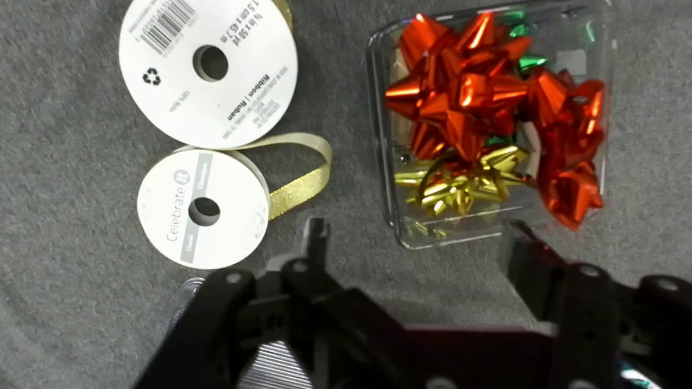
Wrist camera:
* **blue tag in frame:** 0
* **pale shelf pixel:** not found
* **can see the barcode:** 1
